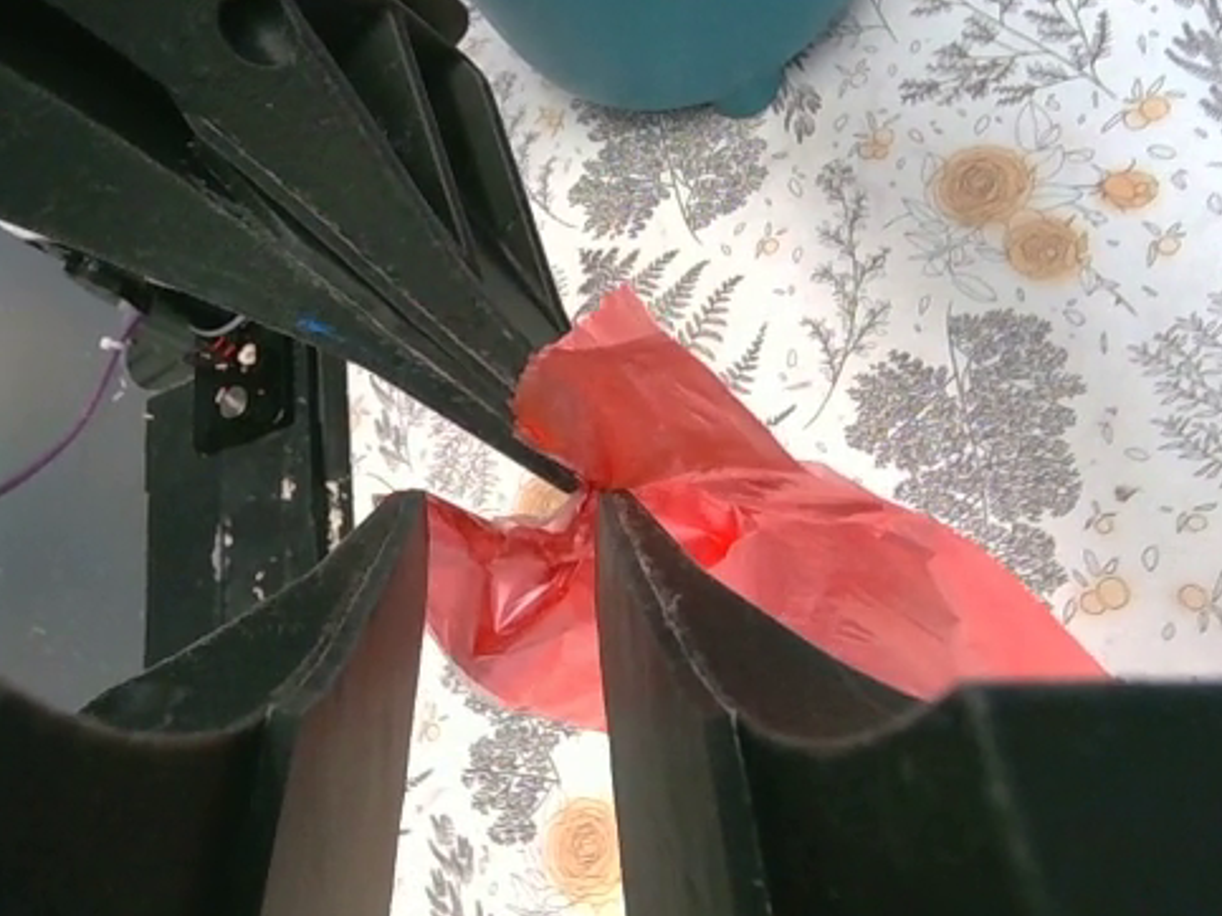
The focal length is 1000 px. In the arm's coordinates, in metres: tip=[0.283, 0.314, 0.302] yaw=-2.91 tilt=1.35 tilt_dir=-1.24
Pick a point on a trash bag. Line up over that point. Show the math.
Trash bag: at (858, 573)
Spot straight below the gripper: (844, 729)
Error right in the picture ≈ 0.042 m
Error up in the picture ≈ -0.003 m
Picture right, in the arm's axes = (cos(yaw), sin(yaw)) = (cos(-2.91), sin(-2.91)) = (-0.973, -0.230)
Picture up, in the arm's axes = (-sin(yaw), cos(yaw)) = (0.230, -0.973)
Move = error right * picture right + error up * picture up = 0.042 * (-0.973, -0.230) + (-0.003) * (0.230, -0.973) = (-0.042, -0.007) m
Target = tip + move = (0.283, 0.314) + (-0.042, -0.007) = (0.241, 0.307) m
Distance to move = sqrt((-0.042)^2 + (-0.007)^2) = 0.043 m
Already lined up (within 0.02 m)? 0.043 >= 0.02, so no
